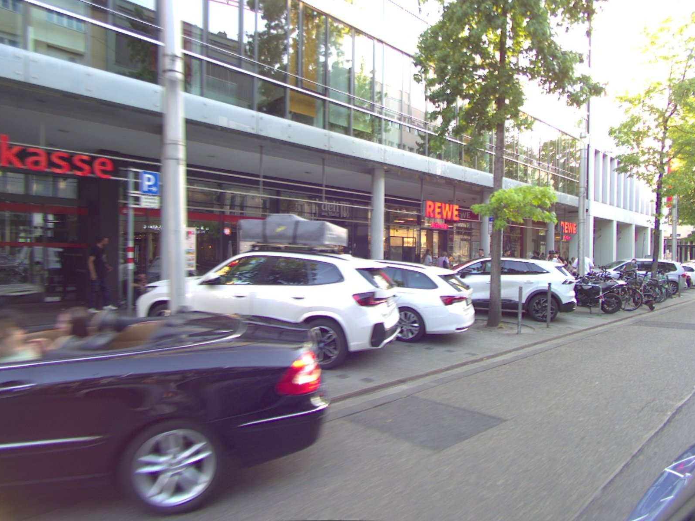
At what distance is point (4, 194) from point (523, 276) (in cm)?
1317

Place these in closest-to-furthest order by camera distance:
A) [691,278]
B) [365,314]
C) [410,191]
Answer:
[365,314] → [410,191] → [691,278]

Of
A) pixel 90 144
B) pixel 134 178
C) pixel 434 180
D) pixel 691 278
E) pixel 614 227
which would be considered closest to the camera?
pixel 134 178

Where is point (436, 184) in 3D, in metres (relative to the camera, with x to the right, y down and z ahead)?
(3.28, -2.73, 16.08)

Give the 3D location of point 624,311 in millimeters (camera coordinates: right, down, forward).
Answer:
(8479, 1496, 13553)

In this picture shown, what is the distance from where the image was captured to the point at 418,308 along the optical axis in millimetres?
8071

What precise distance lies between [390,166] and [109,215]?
795 centimetres

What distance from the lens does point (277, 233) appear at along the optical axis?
6.59 m

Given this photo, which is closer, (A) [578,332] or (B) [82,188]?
(A) [578,332]

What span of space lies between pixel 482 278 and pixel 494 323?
1.72 m

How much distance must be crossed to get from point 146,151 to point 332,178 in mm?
6037

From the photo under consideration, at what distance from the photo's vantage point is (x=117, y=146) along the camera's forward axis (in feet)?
34.0

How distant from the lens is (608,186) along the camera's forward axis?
85.4 ft

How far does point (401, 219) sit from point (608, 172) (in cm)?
1375

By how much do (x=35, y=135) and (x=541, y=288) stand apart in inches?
492

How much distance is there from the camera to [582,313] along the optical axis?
1267 centimetres

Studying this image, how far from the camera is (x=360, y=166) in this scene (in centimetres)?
1330

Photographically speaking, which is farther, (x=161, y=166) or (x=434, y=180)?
(x=434, y=180)

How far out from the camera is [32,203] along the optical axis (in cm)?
1065

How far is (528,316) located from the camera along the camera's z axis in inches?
456

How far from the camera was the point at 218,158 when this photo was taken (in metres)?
11.7

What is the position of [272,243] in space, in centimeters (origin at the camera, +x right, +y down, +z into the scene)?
(-122, -26, 693)

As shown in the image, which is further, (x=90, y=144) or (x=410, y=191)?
(x=410, y=191)
